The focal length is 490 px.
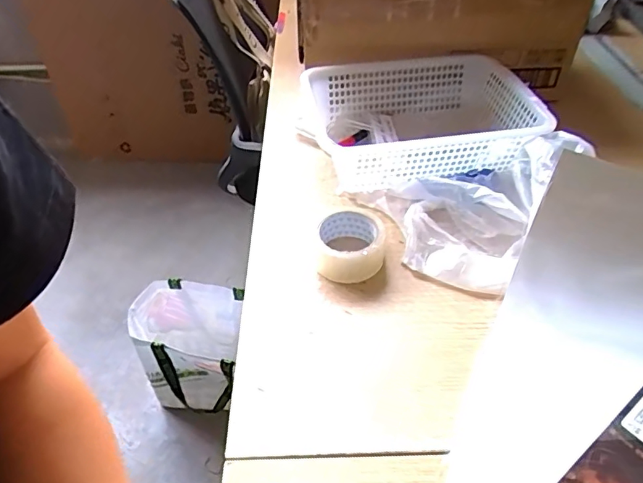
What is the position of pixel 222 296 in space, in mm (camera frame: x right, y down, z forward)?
(-253, 141, 1253)

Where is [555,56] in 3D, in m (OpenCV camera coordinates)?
(0.428, -0.339, 0.900)

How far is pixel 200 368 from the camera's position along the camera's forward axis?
4.143ft

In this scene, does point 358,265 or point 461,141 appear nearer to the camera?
point 358,265

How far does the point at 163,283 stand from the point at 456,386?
2.975 feet

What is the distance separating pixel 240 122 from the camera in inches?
46.28

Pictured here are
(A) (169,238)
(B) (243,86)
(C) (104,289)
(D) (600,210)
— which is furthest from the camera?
(A) (169,238)

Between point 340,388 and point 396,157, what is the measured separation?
34.1 centimetres

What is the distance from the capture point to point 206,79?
2128 mm

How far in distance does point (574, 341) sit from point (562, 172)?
0.684 ft

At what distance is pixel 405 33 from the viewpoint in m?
0.91

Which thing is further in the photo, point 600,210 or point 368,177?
point 368,177

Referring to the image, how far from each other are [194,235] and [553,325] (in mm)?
1500

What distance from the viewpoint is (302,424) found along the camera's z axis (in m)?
0.51

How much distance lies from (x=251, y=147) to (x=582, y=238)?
0.75m

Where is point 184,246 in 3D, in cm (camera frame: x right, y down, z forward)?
(-50.7, 1.9, 181.1)

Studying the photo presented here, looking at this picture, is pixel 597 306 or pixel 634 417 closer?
pixel 634 417

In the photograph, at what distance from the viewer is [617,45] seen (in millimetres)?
1182

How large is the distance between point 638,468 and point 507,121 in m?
0.55

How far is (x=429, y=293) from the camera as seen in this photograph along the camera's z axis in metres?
0.63

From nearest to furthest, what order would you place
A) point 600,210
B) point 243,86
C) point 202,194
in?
point 600,210 < point 243,86 < point 202,194

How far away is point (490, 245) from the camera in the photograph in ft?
2.23

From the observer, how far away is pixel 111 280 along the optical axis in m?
1.65
